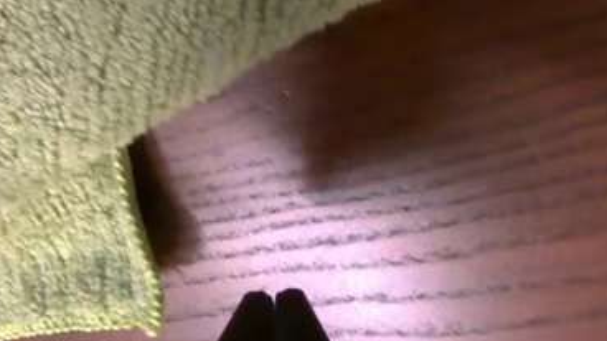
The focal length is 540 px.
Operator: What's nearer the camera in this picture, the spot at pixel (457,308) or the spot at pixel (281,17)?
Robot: The spot at pixel (281,17)
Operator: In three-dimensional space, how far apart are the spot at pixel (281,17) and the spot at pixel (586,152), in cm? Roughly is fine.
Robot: 6 centimetres
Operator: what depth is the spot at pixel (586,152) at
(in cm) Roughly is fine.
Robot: 10 centimetres
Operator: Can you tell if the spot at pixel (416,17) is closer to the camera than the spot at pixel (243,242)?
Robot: Yes
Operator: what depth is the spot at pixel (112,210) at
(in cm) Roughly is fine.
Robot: 11 centimetres
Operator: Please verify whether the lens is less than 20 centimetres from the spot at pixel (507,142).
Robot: Yes
